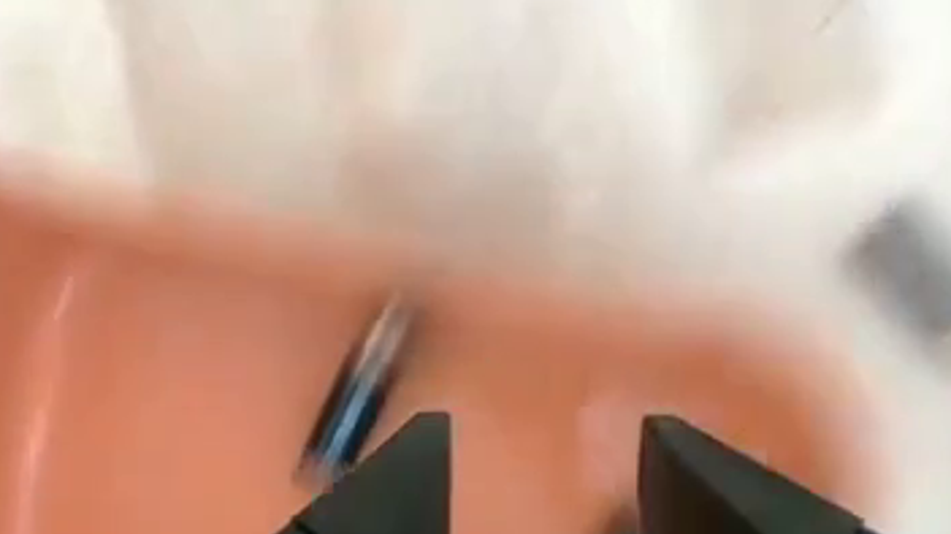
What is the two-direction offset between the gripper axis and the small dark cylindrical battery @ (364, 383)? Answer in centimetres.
left 4 cm, then down 5 cm

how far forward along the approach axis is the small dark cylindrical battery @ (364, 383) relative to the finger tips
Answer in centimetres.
~11 cm

